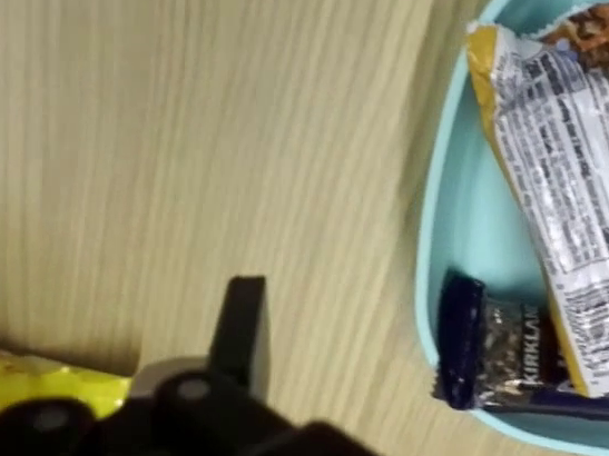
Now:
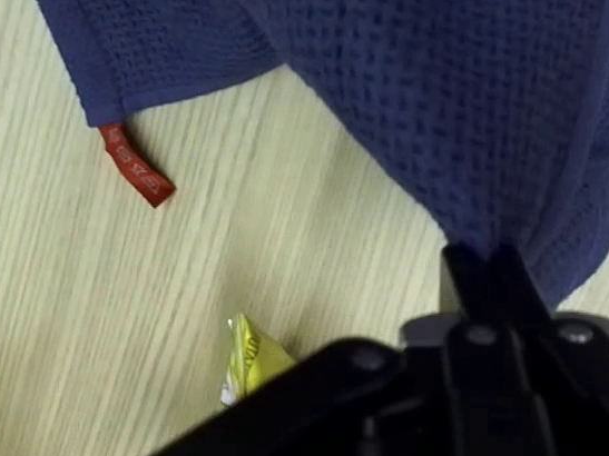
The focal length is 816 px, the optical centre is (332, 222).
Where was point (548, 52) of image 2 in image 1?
out of view
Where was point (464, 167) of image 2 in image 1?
out of view
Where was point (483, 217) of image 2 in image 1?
moved
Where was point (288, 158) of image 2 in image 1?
out of view
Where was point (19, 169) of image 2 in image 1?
out of view
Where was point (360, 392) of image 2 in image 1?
on the gripper
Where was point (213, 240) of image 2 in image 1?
out of view
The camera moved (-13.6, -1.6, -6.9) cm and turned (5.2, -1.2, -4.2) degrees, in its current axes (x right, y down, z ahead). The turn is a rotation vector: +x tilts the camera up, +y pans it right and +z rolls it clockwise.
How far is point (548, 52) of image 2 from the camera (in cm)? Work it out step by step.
In image 1: out of view, so can't triangulate
Depth ≈ 17.2 cm
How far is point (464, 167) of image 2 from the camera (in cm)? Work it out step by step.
In image 1: out of view, so can't triangulate
Depth ≈ 16.1 cm
